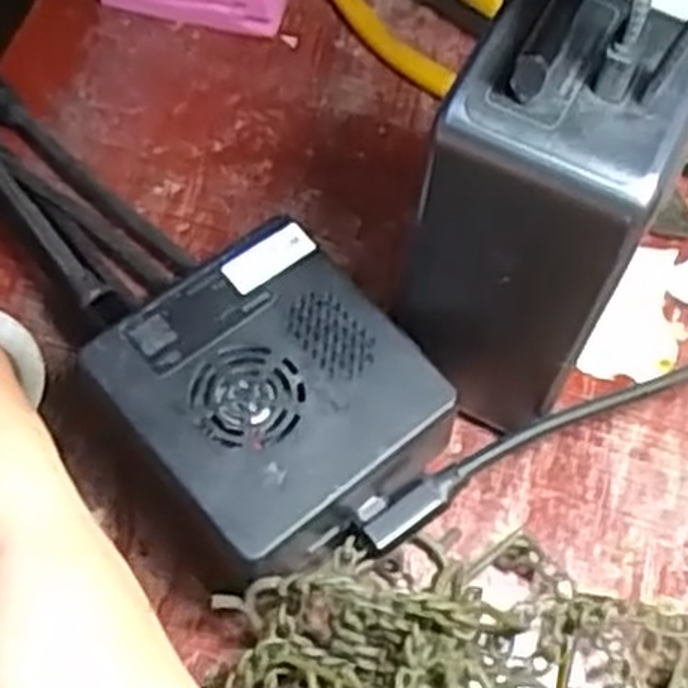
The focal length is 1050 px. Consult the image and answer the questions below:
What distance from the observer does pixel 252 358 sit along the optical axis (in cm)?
28.2

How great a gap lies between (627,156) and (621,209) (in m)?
0.01

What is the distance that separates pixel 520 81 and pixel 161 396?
0.405ft

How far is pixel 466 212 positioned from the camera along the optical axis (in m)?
0.31

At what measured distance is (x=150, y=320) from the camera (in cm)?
28.5

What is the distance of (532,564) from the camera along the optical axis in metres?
0.30

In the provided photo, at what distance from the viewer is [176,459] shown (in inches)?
10.53

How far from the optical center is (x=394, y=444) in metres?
0.27

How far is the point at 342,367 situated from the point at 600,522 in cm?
9.7

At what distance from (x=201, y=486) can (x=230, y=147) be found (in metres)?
0.15

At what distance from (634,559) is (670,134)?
0.14m

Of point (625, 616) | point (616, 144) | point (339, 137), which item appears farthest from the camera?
point (339, 137)

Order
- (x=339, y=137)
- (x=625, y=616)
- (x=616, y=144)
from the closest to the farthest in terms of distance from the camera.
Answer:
(x=616, y=144)
(x=625, y=616)
(x=339, y=137)

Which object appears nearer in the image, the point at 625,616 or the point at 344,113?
the point at 625,616

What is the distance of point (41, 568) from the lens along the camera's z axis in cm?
19.5

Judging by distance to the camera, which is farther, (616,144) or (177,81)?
(177,81)

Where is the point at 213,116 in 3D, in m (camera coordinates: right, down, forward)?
(-0.047, -0.081, 0.380)

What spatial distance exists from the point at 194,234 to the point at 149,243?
0.054 feet

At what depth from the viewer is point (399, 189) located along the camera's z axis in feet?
1.19

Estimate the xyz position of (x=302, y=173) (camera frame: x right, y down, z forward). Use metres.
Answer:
(-0.015, -0.059, 0.369)

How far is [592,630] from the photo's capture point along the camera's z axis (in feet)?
0.93

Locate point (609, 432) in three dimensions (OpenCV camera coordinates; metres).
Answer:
(0.083, 0.028, 0.331)

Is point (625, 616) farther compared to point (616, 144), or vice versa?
point (625, 616)
